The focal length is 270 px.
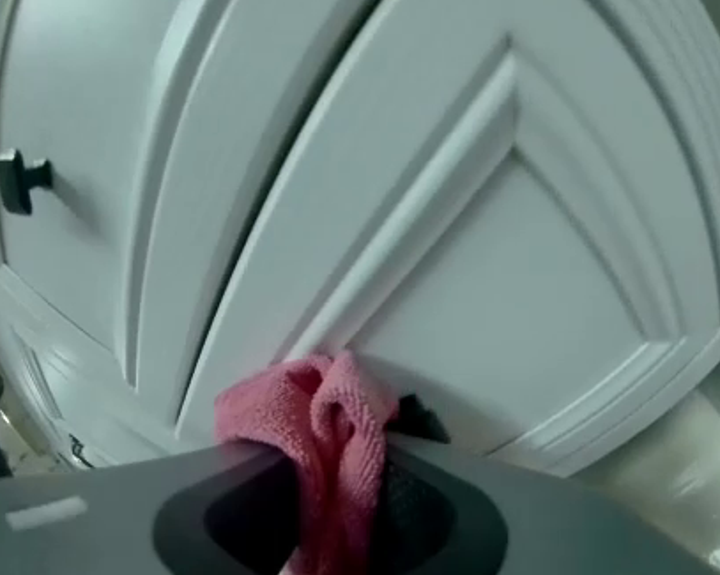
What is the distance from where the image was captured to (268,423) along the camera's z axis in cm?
8.6

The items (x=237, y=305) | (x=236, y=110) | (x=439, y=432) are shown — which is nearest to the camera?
(x=236, y=110)

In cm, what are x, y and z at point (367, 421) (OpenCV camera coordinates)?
(0.3, 4.7, 8.7)

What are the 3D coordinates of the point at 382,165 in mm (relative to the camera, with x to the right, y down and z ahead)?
(6, -32, 66)

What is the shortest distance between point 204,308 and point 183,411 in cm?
8.5

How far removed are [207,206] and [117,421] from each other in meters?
0.233

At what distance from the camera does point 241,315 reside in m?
0.090

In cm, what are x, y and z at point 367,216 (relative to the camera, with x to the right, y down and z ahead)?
(0.2, -2.0, 7.3)

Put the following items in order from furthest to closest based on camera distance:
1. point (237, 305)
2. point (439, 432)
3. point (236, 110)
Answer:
1. point (439, 432)
2. point (237, 305)
3. point (236, 110)

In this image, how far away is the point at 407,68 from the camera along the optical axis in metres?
0.055

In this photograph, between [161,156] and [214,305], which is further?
[214,305]

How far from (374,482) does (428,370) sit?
47 millimetres

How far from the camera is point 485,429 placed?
0.121 m

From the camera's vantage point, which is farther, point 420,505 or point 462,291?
point 462,291

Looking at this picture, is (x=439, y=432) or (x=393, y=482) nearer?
(x=393, y=482)

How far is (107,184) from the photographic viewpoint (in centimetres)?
7.7

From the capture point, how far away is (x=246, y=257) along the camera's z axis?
79 mm

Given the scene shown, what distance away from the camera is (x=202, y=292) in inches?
3.49

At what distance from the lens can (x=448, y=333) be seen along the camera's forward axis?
0.096 meters

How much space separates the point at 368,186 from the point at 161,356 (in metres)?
0.123

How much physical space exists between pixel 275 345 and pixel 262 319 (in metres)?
0.013

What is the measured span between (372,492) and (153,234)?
0.399 feet

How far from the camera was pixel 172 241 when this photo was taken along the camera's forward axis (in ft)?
0.262
